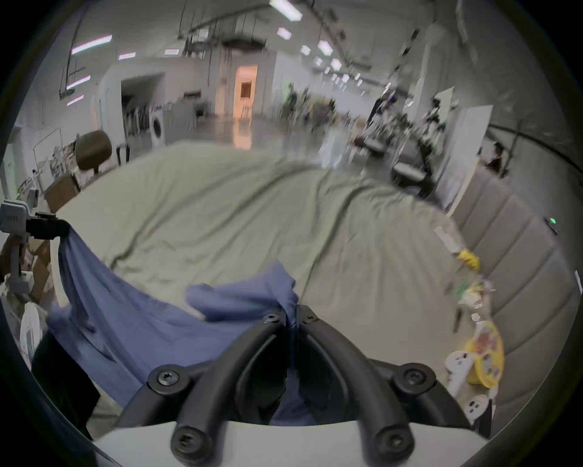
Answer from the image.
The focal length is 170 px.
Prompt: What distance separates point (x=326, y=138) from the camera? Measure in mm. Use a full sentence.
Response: As far as I can tell, point (x=326, y=138) is 4343 millimeters from the camera.

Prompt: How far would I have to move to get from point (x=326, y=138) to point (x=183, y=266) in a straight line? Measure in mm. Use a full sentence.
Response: Point (x=326, y=138) and point (x=183, y=266) are 5032 millimeters apart.

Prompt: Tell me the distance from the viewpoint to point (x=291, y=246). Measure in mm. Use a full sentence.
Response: Along the camera's viewing axis, point (x=291, y=246) is 403 millimeters out.

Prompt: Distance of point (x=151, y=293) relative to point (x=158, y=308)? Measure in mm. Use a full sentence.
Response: Measured in 3D, the distance from point (x=158, y=308) to point (x=151, y=293) is 65 millimeters.

